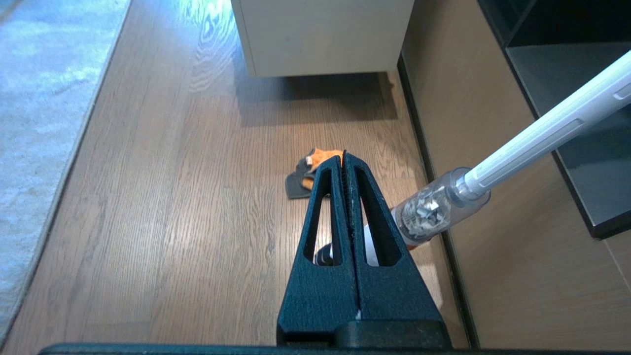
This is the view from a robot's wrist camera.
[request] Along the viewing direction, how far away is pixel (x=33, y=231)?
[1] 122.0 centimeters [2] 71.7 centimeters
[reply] [2] 71.7 centimeters
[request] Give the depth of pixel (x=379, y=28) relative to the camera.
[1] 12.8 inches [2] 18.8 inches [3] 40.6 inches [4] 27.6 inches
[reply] [4] 27.6 inches
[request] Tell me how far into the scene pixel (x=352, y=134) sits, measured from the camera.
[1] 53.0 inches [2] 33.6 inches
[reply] [2] 33.6 inches
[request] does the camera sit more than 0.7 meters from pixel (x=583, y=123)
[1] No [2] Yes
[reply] [1] No
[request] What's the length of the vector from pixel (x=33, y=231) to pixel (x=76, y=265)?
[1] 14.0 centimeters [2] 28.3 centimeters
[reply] [1] 14.0 centimeters
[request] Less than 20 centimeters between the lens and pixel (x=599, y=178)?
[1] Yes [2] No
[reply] [2] No
